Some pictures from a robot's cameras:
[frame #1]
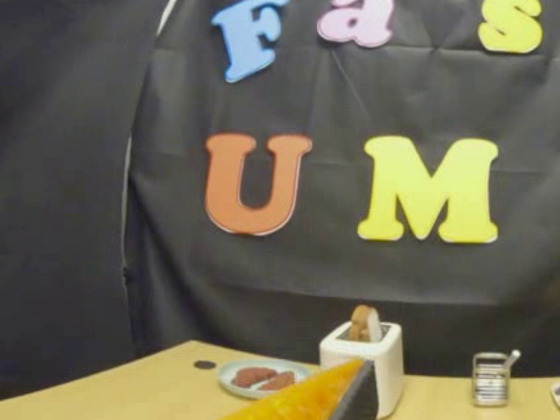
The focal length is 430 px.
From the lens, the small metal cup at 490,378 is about 67.8 cm away.
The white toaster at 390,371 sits 68.4 cm from the camera.
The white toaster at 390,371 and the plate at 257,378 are 30.6 cm apart.
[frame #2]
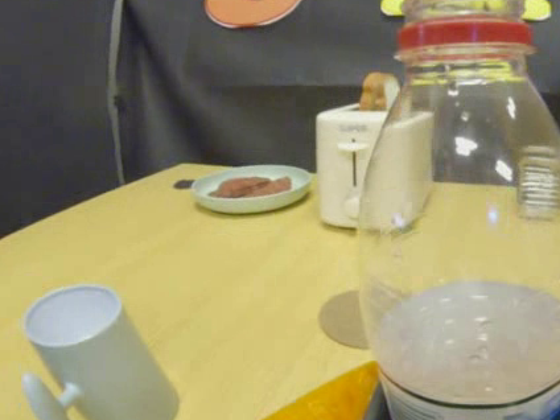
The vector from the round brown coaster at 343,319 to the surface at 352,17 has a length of 70.9 cm.
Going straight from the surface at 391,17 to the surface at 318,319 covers 69.0 cm.
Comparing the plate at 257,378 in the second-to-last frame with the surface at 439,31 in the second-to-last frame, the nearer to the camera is the plate at 257,378 in the second-to-last frame.
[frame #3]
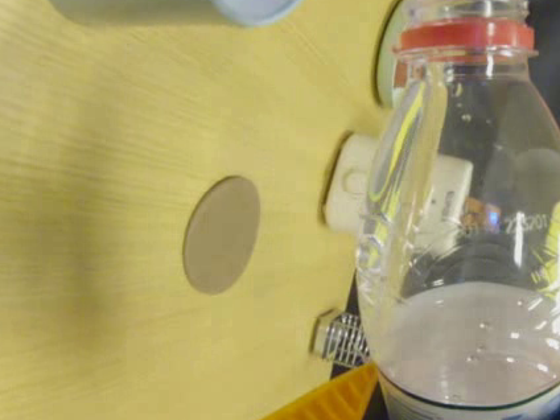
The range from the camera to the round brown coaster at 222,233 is 41.3 cm.
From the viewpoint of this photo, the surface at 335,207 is 52.6 cm away.
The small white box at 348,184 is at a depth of 50.4 cm.
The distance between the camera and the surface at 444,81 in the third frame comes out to 8.8 cm.
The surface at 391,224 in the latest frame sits 9.4 cm from the camera.
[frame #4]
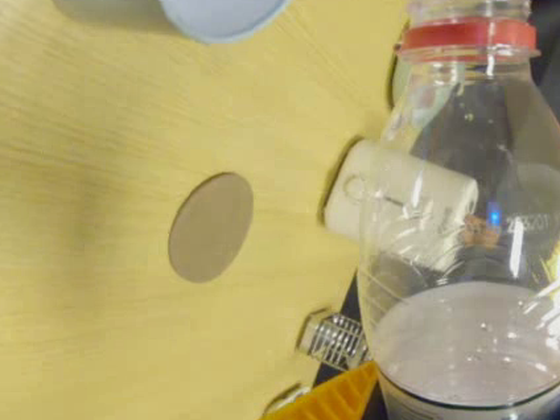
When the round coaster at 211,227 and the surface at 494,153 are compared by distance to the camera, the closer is the surface at 494,153.
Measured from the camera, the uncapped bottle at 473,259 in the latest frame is 8.1 cm away.
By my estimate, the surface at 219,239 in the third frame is 41.2 cm from the camera.
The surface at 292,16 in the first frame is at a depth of 131.8 cm.
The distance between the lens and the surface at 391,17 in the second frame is 76.4 cm.
